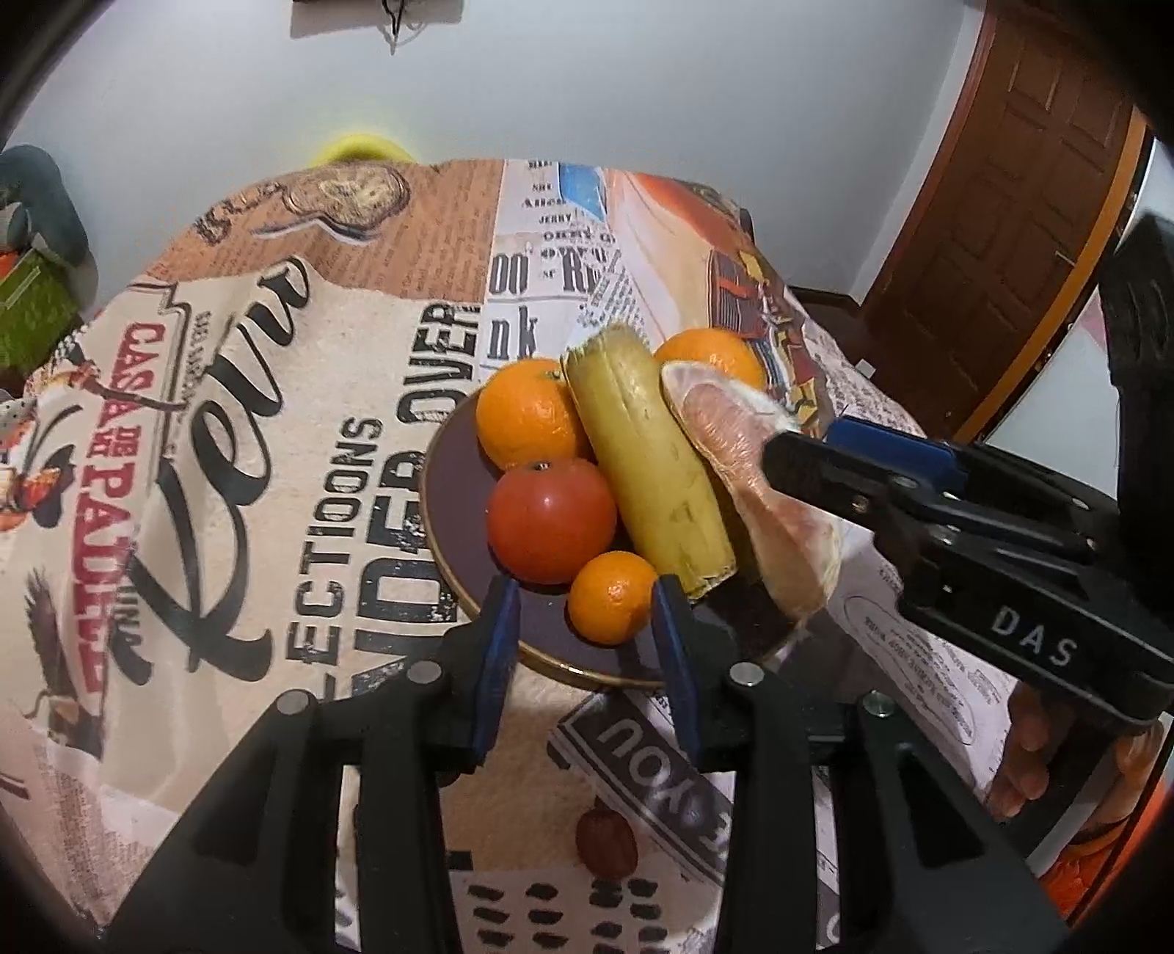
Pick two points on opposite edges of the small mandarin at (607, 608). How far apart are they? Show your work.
Physical size ≈ 3.4 cm
Edges: (599, 645), (620, 551)
Size in pixels = √((620 − 599)² + (645 − 551)²) = 96 px
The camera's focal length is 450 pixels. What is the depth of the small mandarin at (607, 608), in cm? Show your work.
Distance = focal length × physical size ÷ size in pixels = 450 × 3.4 ÷ 96 = 15.9 cm
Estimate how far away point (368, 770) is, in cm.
5.2
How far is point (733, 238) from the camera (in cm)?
42.7
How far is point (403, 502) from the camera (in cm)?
19.2
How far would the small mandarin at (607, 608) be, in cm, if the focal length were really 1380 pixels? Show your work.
Distance = focal length × physical size ÷ size in pixels = 1380 × 3.4 ÷ 96 = 48.9 cm
